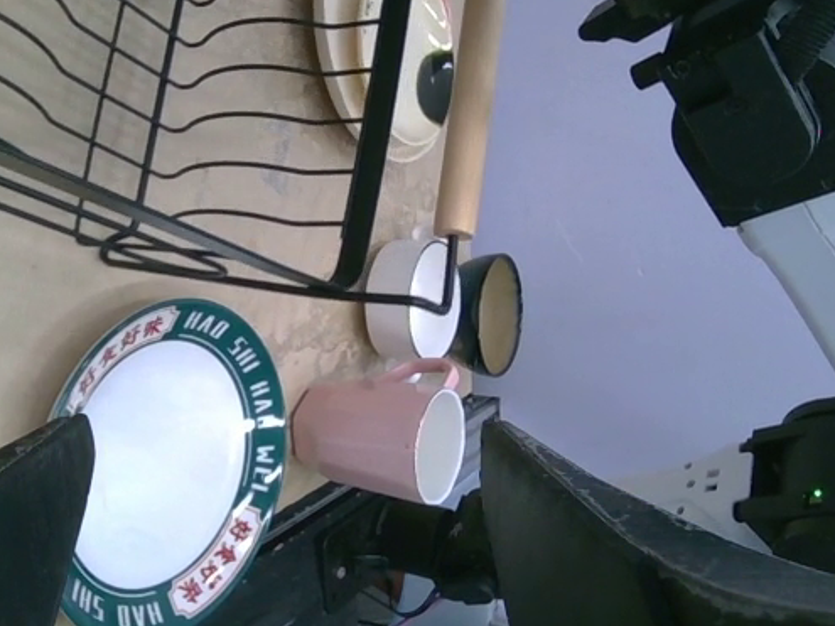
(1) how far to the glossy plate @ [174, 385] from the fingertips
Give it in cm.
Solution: About 30.5 cm straight-line.
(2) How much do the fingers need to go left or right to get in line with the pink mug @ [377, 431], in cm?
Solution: I'd say 4.7 cm right.
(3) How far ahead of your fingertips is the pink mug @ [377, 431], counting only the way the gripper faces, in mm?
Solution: 193 mm more.
